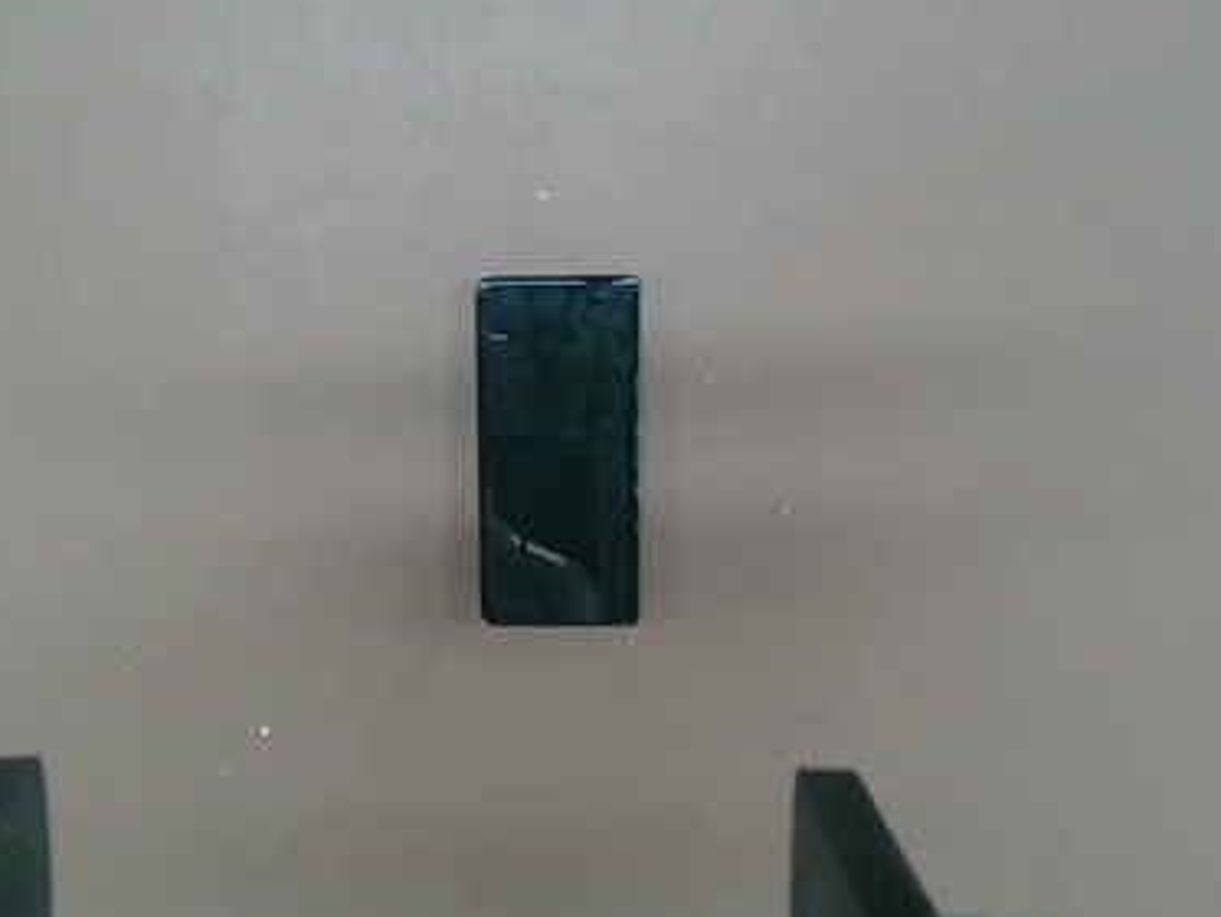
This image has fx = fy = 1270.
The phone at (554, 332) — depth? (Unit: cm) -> Depth: 55.1 centimetres.
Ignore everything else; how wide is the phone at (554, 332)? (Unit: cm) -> Roughly 6.9 centimetres.
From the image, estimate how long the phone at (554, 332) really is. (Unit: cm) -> About 15.6 centimetres, I think.
